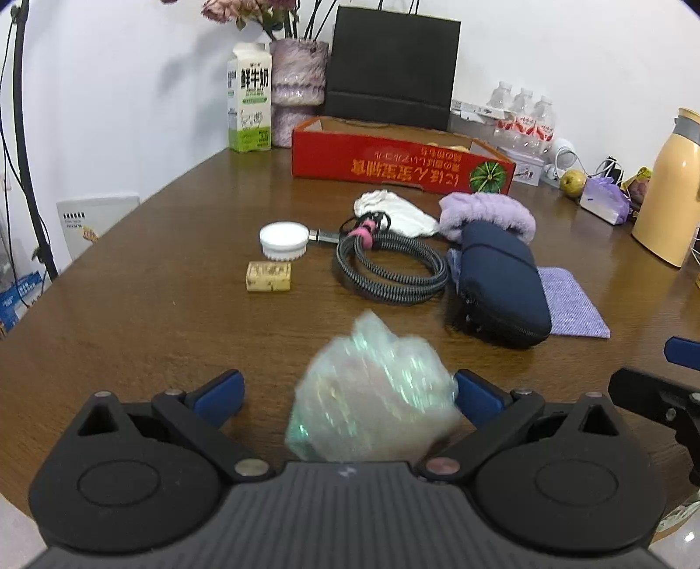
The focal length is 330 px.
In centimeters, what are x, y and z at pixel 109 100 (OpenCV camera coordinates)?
(-67.9, -54.0, 61.7)

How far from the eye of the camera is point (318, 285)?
0.235m

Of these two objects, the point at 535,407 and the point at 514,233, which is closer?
the point at 535,407

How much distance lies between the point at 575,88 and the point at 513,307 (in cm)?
84.8

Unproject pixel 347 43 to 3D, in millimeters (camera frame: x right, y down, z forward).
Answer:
(-2, -488, 507)

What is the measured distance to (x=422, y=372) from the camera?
0.113 metres

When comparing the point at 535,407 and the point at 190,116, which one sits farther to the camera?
the point at 190,116

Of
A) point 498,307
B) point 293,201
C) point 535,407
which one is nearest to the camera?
point 535,407

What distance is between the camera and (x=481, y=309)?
0.594 feet

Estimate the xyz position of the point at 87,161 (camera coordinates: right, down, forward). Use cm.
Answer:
(-81.7, -40.6, 71.5)

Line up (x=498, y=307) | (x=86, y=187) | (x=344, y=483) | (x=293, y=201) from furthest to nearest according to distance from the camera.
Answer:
1. (x=86, y=187)
2. (x=293, y=201)
3. (x=498, y=307)
4. (x=344, y=483)

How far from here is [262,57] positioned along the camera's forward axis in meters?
0.494

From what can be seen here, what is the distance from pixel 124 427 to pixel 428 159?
44.5cm

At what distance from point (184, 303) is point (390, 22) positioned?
0.631 metres

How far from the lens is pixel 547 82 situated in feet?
1.934

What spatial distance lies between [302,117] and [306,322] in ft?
1.804

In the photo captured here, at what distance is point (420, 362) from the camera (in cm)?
11.5

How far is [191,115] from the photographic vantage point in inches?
26.63

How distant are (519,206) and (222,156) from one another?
0.524 m

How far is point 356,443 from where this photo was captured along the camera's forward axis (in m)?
0.104

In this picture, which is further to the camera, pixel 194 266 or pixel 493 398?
pixel 194 266

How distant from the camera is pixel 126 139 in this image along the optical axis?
0.693 metres

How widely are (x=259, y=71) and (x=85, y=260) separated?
0.480 meters
